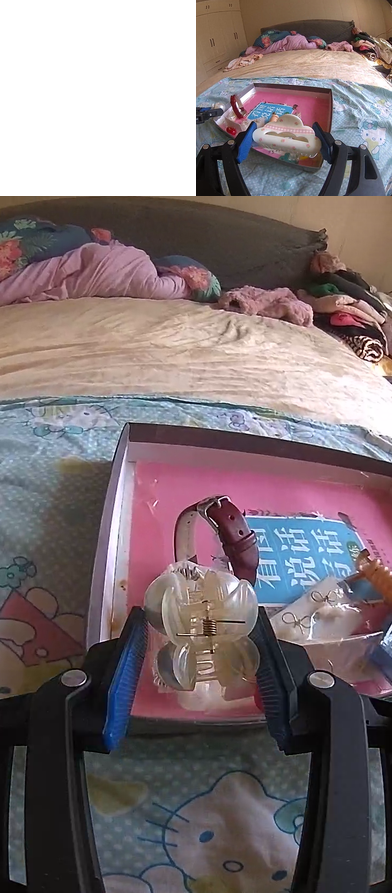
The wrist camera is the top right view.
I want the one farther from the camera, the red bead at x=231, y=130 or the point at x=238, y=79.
point at x=238, y=79

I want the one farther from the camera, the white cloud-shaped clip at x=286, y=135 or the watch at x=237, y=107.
watch

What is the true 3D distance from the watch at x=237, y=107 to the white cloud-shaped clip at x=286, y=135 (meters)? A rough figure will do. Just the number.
0.19

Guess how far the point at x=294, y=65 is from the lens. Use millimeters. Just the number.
612

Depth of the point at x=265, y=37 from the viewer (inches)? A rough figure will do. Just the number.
46

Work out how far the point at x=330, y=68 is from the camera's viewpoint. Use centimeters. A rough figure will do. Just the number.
54

